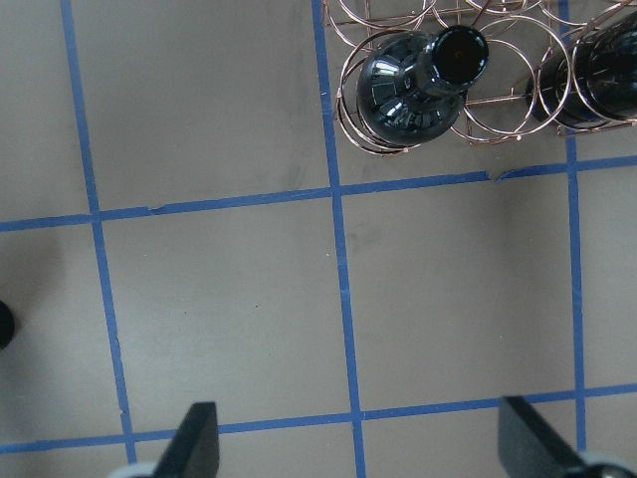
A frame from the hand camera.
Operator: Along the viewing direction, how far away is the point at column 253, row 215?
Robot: 465 millimetres.
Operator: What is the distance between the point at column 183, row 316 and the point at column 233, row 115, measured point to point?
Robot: 211 millimetres.
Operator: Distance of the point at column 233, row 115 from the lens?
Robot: 453 millimetres.
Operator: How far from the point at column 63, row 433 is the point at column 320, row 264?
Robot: 334 millimetres.
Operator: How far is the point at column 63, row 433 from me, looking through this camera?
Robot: 492 millimetres.
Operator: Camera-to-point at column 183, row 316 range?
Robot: 477 millimetres.
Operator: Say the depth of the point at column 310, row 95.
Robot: 451 millimetres.
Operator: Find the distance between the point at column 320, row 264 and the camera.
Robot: 470 millimetres.
